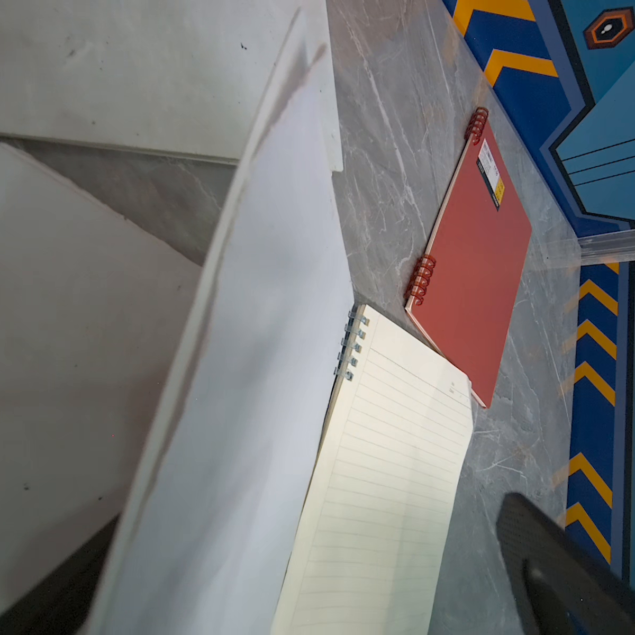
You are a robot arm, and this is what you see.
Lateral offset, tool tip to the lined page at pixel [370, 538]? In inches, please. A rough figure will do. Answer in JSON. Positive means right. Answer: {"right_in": 1}
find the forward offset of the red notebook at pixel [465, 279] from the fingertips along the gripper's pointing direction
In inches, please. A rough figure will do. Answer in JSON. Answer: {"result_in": 11}
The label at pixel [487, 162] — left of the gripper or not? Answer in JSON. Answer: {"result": false}
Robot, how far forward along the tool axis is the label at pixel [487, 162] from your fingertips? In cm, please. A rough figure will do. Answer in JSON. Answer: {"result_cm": 38}
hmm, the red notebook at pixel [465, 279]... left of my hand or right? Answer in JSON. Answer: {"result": "right"}
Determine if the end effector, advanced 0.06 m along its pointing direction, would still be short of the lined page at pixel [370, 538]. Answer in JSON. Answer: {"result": true}
